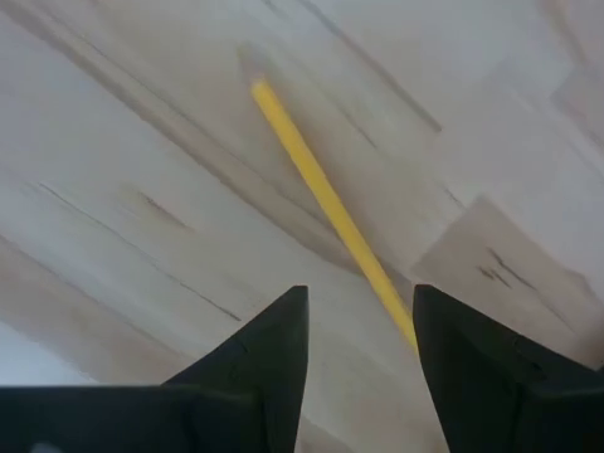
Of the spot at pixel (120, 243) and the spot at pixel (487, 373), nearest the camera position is the spot at pixel (487, 373).
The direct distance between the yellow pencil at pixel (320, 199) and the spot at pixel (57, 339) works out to 13cm.
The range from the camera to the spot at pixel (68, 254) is 18cm.
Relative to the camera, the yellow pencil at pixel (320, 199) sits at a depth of 17cm.
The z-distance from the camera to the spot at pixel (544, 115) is 16cm.
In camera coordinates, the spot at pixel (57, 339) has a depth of 19cm.
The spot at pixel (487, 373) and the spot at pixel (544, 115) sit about 13cm from each other.
